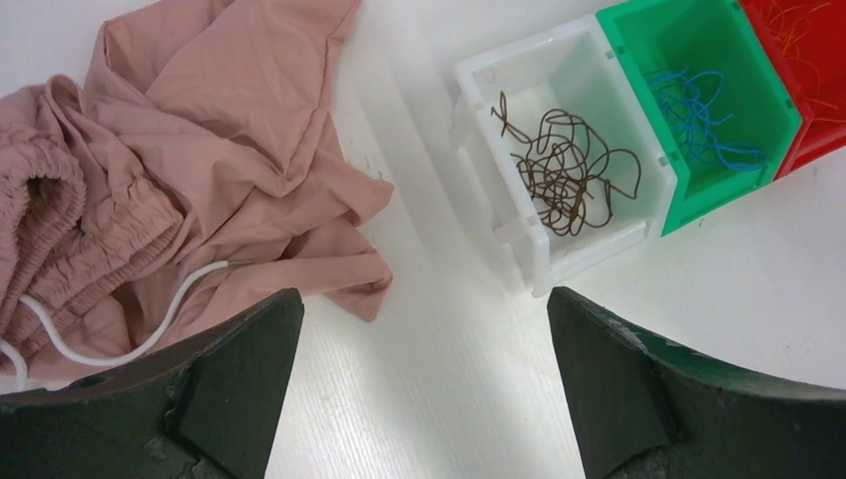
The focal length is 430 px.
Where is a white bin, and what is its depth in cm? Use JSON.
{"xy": [556, 70], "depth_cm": 37.3}
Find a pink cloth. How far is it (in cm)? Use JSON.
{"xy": [175, 169], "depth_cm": 26.2}
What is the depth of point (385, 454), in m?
0.335
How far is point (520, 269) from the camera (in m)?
0.369
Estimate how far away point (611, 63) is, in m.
0.320
